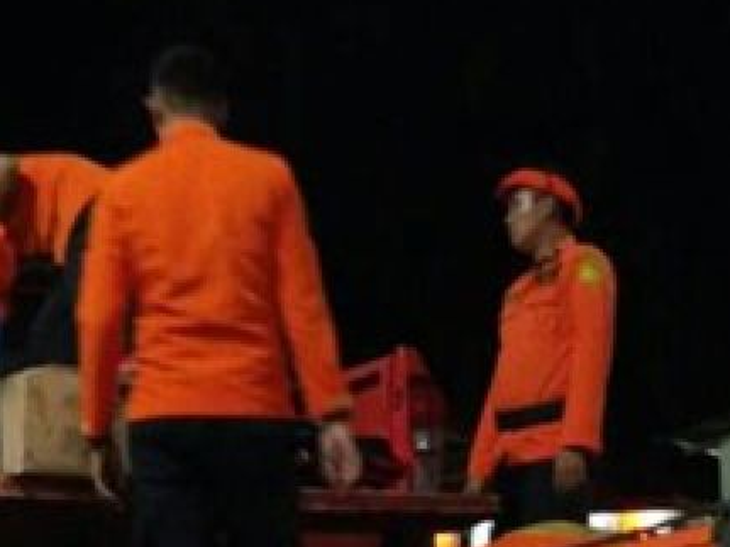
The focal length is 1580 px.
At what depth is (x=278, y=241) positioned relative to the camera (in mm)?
4029

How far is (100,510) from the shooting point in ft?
14.9

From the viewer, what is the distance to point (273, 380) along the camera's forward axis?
12.9 ft

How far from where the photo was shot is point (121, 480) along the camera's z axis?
13.2ft

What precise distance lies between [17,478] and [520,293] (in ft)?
5.50

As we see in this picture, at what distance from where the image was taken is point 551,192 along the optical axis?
4.97 meters

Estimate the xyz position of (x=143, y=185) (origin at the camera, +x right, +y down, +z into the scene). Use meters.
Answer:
(-0.55, -0.22, 4.02)

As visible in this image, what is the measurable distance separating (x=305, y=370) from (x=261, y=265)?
0.29 m

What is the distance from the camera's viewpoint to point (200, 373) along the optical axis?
385cm

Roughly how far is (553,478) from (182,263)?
1.39 metres

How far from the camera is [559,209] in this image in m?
4.96

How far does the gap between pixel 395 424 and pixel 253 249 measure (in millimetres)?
2123

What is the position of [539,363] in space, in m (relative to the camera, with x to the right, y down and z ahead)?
(0.53, 0.27, 4.76)

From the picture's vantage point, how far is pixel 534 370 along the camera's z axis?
15.7 ft

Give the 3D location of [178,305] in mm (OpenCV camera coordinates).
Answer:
(-451, 80, 3896)

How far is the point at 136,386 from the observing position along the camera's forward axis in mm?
3918
